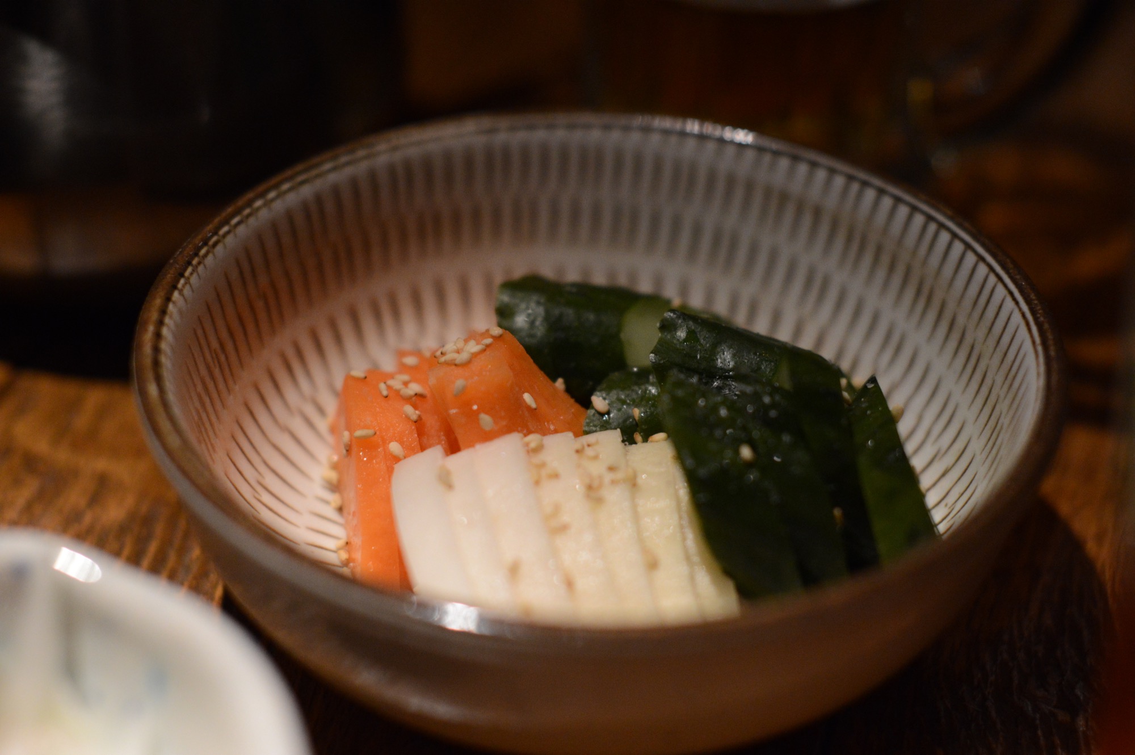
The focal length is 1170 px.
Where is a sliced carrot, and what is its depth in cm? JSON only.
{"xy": [371, 477], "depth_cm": 18.2}
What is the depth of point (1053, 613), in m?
0.187
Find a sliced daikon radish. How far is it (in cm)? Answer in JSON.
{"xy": [616, 519], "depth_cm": 16.8}
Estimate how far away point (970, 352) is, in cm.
19.1
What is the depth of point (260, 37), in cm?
22.0
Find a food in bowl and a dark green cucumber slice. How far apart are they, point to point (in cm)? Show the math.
Food in bowl: at (618, 462), depth ≈ 17.5 cm
Dark green cucumber slice: at (807, 398), depth ≈ 17.4 cm
Offset across the image ≈ 3.0 cm
Depth offset = 17.5 − 17.4 = 0.1 cm
Straight-line distance = √(offset across the image² + depth offset²) = √(3.0² + 0.1²) = 3.0 cm
